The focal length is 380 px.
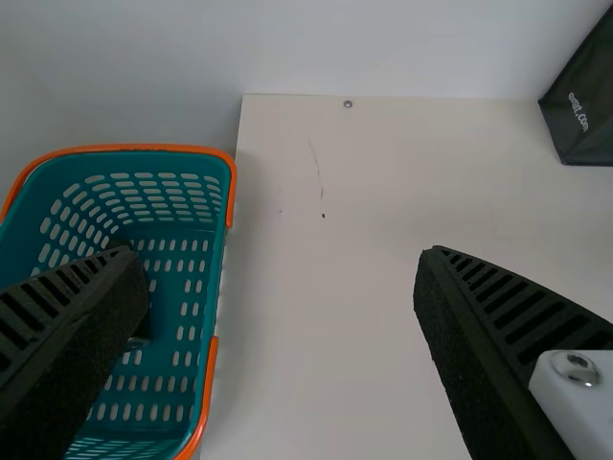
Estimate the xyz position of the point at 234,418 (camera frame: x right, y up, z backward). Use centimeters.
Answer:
(-7.6, -20.5, -39.2)

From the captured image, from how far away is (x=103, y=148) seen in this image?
1.653 feet

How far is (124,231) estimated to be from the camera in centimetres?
63.1

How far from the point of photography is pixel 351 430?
387 mm

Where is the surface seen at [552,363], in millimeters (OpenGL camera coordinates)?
(42, -24, -63)

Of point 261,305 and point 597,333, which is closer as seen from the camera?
point 597,333

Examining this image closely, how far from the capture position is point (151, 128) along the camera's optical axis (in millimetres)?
674

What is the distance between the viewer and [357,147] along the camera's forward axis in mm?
557

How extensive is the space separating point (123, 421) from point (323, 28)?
1.982 feet

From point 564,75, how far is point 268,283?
52.5 cm

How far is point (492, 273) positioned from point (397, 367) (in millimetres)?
356

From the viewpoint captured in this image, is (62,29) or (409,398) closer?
(409,398)

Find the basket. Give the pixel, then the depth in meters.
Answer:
(216, 278), 0.400 meters

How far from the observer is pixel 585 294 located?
0.46 metres

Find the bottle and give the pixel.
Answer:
[140, 328]

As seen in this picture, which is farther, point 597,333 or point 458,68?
point 458,68

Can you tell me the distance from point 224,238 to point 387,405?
25.6 centimetres

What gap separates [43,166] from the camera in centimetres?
47.5

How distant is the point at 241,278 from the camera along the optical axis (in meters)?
0.46
